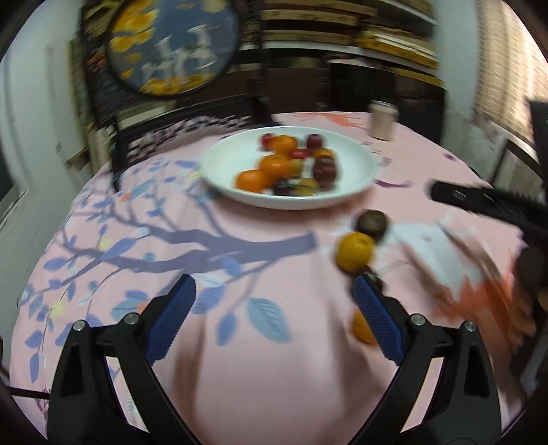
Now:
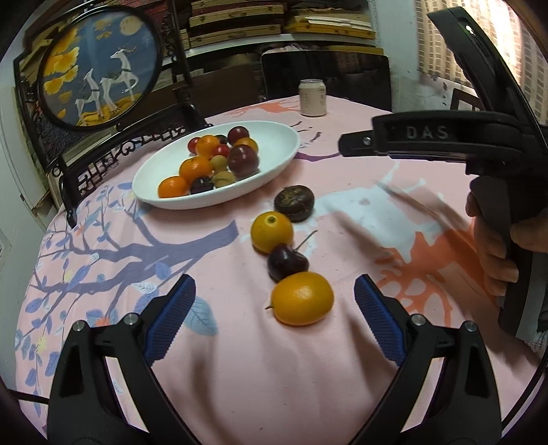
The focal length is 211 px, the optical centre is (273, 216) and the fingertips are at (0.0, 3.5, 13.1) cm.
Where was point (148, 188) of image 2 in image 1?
[217, 174]
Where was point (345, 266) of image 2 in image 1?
[409, 295]
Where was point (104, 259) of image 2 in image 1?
[155, 237]
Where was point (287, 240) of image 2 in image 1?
[369, 263]
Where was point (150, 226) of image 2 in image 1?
[218, 214]
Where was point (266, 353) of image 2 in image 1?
[344, 369]
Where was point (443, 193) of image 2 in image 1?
[487, 244]
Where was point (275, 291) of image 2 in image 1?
[357, 310]
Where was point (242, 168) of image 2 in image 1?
[325, 180]
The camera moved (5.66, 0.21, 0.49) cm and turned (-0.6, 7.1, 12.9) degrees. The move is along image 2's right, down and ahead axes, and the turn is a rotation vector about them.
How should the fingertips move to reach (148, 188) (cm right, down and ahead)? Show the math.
Match in image 1: (217, 174)
Lens distortion: too large to triangulate
Depth by eye ~ 26.5 cm
Right of the camera ~ -18.2 cm
Down from the camera ~ -4.1 cm
From the fingertips = (right, down, depth) - fingertips = (-18.2, -4.1, 26.5) - (0.0, 3.5, 13.1) = (-18.2, -7.6, 13.4) cm
Would closing now pinch that exact spot? no
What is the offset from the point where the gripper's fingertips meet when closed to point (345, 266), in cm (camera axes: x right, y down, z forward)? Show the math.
Match in image 1: (409, 295)
Lens distortion: too large to triangulate
Depth by eye ~ 16.1 cm
Right of the camera ~ 5.8 cm
Down from the camera ~ 4.0 cm
From the fingertips = (right, down, depth) - fingertips = (5.8, 4.0, 16.1) - (0.0, 3.5, 13.1) = (5.8, 0.5, 3.0) cm
Would closing now pinch that exact spot? no
